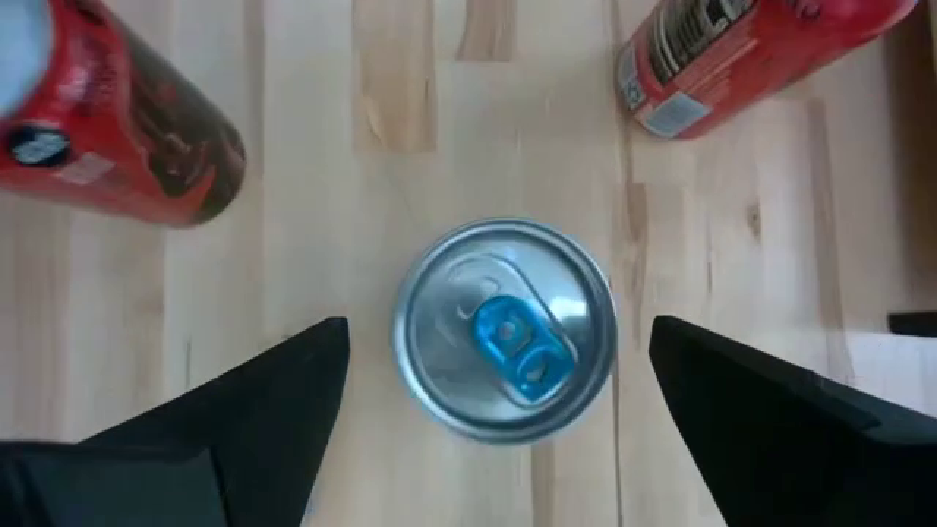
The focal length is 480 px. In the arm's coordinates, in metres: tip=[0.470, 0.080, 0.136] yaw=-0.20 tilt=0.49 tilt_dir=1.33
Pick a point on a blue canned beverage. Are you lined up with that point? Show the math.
Blue canned beverage: pixel (505, 328)
Spot straight below the gripper: (512, 341)
Offset right in the image ≈ -0.002 m
Offset up in the image ≈ 0.003 m
Image right, in the arm's axes = (cos(yaw), sin(yaw)) = (cos(-0.20), sin(-0.20)) = (0.980, -0.199)
Image up, in the arm's axes = (-sin(yaw), cos(yaw)) = (0.199, 0.980)
Move = offset right × image right + offset up × image up = -0.002 × (0.980, -0.199) + 0.003 × (0.199, 0.980) = (-0.001, 0.003) m
Target = tip + move = (0.470, 0.080) + (-0.001, 0.003) = (0.469, 0.083) m
Distance to move = √((-0.001)² + 0.003²) = 0.003 m
Lined up (within 0.02 m)? 0.003 < 0.02, so yes
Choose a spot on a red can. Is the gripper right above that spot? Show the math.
Red can: pixel (718, 51)
Spot straight below the gripper: (512, 341)
Offset right in the image ≈ 0.085 m
Offset up in the image ≈ 0.106 m
Image right, in the arm's axes = (cos(yaw), sin(yaw)) = (cos(-0.20), sin(-0.20)) = (0.980, -0.199)
Image up, in the arm's axes = (-sin(yaw), cos(yaw)) = (0.199, 0.980)
Move = offset right × image right + offset up × image up = 0.085 × (0.980, -0.199) + 0.106 × (0.199, 0.980) = (0.104, 0.087) m
Target = tip + move = (0.470, 0.080) + (0.104, 0.087) = (0.574, 0.167) m
Distance to move = √(0.104² + 0.087²) = 0.136 m
Lined up (within 0.02 m)? 0.136 ≥ 0.02, so no
